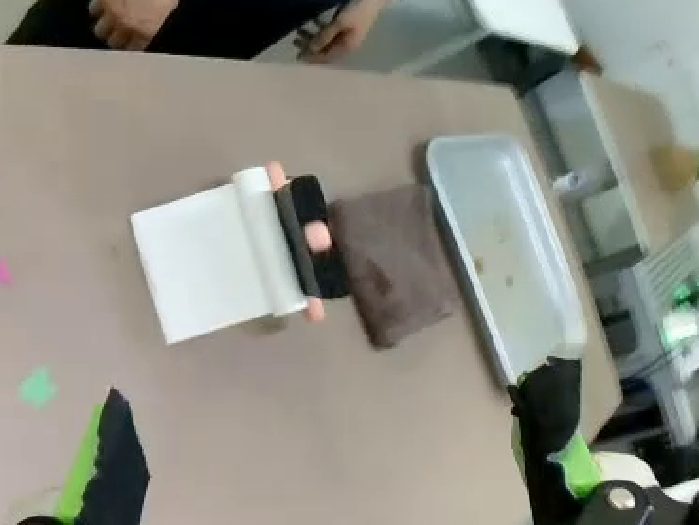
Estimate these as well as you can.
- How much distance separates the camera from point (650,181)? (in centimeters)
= 232.6
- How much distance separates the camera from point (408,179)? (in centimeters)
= 83.4
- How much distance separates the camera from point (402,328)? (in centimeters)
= 68.9
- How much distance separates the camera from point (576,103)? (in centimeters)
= 384.0
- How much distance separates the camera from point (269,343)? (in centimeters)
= 58.4
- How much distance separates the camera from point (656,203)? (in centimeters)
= 231.0
